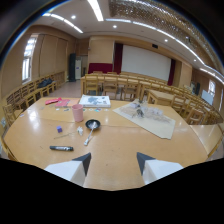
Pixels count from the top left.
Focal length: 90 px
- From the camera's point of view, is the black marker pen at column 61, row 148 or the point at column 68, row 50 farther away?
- The point at column 68, row 50.
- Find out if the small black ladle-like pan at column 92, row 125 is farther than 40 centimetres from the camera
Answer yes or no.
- Yes.
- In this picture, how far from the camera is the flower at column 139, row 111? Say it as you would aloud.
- Sixty-five centimetres.
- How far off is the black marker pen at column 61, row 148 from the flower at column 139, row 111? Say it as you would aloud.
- Fifty-eight centimetres.
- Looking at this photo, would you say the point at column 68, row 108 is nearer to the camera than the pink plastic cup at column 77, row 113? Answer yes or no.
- No.
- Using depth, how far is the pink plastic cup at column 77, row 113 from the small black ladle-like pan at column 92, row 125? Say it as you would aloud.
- Twelve centimetres.
